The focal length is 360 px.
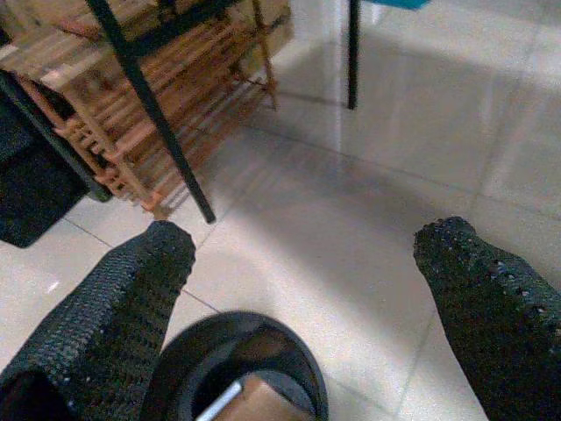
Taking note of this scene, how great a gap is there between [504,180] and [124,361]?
3.240 feet

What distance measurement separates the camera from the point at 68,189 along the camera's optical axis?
0.982 meters

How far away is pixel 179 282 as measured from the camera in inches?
3.72

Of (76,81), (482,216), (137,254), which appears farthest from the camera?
(482,216)

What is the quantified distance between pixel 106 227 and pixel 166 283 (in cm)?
97.9

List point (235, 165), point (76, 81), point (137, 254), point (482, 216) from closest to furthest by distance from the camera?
point (137, 254)
point (76, 81)
point (482, 216)
point (235, 165)

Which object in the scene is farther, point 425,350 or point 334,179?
point 334,179

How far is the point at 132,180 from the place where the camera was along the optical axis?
801mm

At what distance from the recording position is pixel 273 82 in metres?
1.092

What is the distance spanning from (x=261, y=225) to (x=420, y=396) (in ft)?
1.601

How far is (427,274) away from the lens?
99 millimetres

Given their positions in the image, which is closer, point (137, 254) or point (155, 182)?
point (137, 254)

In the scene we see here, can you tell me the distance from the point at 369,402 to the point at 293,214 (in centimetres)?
43.8

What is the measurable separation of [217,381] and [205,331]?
6.26 inches

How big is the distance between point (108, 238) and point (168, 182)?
0.222 meters

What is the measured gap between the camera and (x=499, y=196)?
2.774 ft

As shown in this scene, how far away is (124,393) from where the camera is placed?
0.065 meters

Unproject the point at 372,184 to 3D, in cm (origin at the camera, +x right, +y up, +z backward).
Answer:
(23.3, 6.0, -91.2)

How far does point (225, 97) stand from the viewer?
43.52 inches

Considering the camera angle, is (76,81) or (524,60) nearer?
(76,81)

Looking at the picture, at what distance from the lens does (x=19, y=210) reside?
2.977 feet

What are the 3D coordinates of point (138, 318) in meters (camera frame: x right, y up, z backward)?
(-0.028, -0.022, -0.070)

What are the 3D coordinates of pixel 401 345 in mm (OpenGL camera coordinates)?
(233, -265, -691)
